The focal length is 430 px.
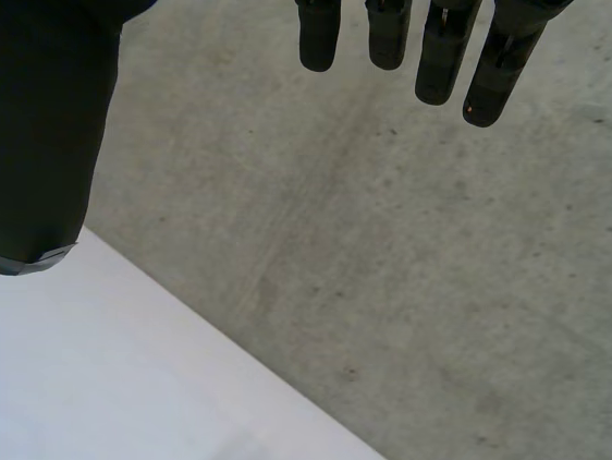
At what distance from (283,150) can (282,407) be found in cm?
39.5

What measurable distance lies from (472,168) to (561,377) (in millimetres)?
309

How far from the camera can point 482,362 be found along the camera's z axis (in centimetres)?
61.0

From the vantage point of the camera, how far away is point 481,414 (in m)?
0.61

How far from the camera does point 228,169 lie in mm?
740

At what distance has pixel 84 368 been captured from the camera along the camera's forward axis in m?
0.46

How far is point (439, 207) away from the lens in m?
0.63

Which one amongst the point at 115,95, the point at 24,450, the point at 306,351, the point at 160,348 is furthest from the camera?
the point at 115,95

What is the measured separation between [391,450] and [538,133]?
0.51 meters

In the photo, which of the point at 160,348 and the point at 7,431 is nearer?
the point at 7,431

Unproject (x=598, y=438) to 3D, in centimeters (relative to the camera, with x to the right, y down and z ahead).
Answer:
(38.3, 27.3, 56.5)

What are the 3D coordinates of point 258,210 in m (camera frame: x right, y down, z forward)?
(-0.080, -0.032, 0.721)

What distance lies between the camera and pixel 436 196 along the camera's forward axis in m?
0.64

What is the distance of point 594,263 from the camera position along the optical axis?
0.57m

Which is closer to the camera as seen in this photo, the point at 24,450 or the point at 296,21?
the point at 24,450

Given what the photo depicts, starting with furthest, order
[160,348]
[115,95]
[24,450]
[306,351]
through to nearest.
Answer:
[115,95] → [306,351] → [160,348] → [24,450]

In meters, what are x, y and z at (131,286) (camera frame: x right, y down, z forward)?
(-0.287, 0.092, 0.701)

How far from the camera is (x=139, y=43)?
80.4 centimetres

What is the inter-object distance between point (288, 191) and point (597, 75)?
469mm

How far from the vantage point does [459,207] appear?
2.055 feet

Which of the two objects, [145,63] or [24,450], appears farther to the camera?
[145,63]

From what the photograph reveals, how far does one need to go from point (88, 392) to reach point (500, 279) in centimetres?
53.3

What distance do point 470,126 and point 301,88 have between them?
275mm
